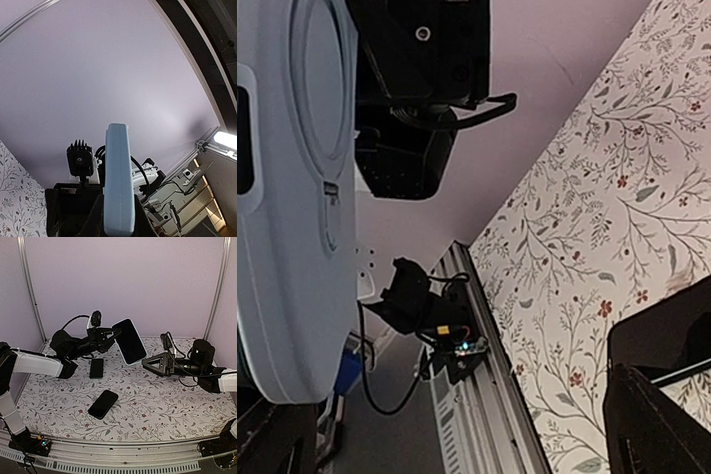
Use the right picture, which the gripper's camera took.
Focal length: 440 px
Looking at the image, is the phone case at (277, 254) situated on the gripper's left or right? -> Left, no doubt.
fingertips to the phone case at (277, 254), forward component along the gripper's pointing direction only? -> Still 0.2 inches.
